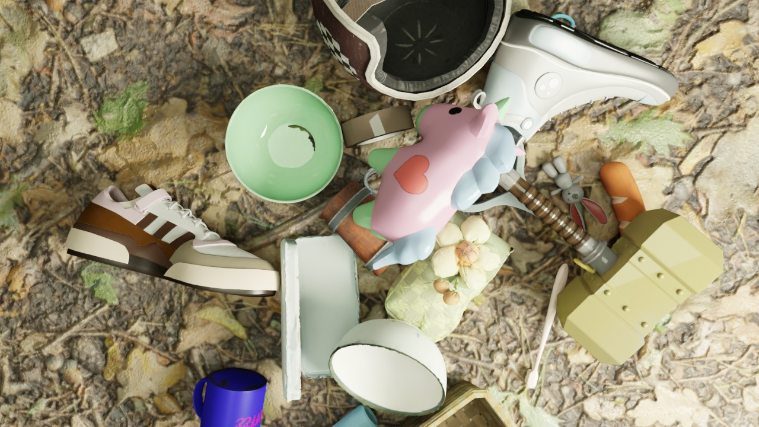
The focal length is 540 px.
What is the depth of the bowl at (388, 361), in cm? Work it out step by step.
Edges: (329, 367), (445, 367)
True size across the view ≈ 15.1 cm
Size in the image = 445 - 329 = 116 px
Depth = focal length · true size / size in the image = 540 · 15.1 / 116 = 70.3 cm
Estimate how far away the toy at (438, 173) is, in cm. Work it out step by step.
Edges: (372, 234), (508, 98)
True size across the view ≈ 22.3 cm
Size in the image = √((508 - 372)² + (234 - 98)²) = 192 px
Depth = focal length · true size / size in the image = 540 · 22.3 / 192 = 62.7 cm
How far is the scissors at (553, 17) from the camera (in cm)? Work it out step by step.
Edges: (490, 57), (576, 24)
True size across the view ≈ 12.5 cm
Size in the image = √((576 - 490)² + (57 - 24)²) = 92 px
Depth = focal length · true size / size in the image = 540 · 12.5 / 92 = 73.4 cm
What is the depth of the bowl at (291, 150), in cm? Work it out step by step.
Edges: (224, 146), (344, 147)
True size across the view ≈ 15.9 cm
Size in the image = √((344 - 224)² + (147 - 146)²) = 120 px
Depth = focal length · true size / size in the image = 540 · 15.9 / 120 = 71.5 cm
